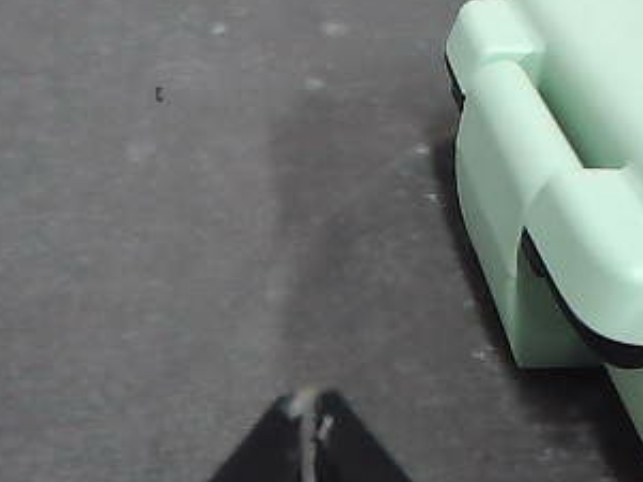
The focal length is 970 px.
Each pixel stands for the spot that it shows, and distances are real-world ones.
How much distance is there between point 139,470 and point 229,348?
0.055 m

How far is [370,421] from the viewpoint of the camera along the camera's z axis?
0.291 meters

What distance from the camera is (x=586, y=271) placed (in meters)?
0.235

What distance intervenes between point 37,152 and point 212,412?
171 millimetres

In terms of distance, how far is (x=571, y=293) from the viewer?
0.790 ft

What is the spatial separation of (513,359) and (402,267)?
0.188ft

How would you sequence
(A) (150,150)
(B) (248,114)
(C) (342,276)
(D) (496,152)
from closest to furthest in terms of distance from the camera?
(D) (496,152) < (C) (342,276) < (A) (150,150) < (B) (248,114)

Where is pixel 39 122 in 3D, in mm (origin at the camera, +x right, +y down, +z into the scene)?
(-126, -53, 429)

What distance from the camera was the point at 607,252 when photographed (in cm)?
23.2

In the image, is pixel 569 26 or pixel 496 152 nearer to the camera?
pixel 496 152

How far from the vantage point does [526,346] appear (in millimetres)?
300

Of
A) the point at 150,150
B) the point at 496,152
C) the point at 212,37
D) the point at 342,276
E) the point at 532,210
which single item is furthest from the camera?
the point at 212,37

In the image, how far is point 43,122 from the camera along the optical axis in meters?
0.429

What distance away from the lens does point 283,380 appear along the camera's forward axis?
0.303 m

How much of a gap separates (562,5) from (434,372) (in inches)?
5.37

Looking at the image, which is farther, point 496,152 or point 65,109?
point 65,109

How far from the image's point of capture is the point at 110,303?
0.329 meters

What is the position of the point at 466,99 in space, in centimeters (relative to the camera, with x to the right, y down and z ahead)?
(5.1, -5.0, 33.9)

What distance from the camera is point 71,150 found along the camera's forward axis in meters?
0.411

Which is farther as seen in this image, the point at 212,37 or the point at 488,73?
the point at 212,37

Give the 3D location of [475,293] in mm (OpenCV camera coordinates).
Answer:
(54, 18, 342)

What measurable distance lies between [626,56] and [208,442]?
0.566ft

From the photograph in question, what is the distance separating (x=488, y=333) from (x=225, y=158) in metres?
0.144
